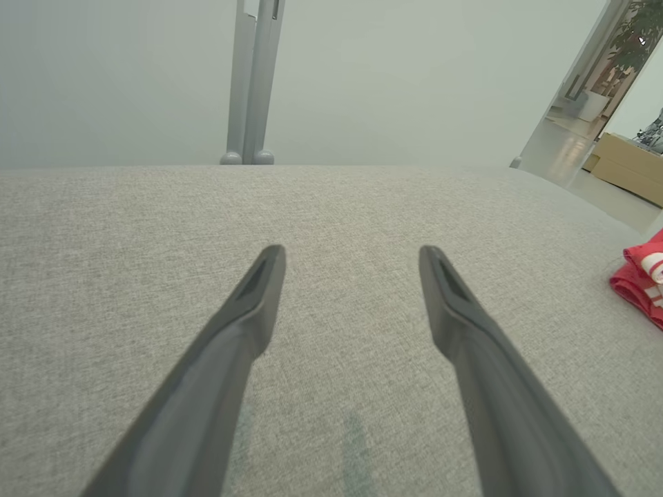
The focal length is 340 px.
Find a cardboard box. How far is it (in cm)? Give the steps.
Pixel: (628, 166)
Edges: (628, 190), (647, 150)
Size in the image = sqrt((647 - 628)^2 + (190 - 150)^2) = 44 px
Actual size: about 27.9 cm
Depth = focal length * actual size / size in the image = 340 * 27.9 / 44 = 215.6 cm
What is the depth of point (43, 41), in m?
0.395
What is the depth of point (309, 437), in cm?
13.5
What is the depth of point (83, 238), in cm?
18.8
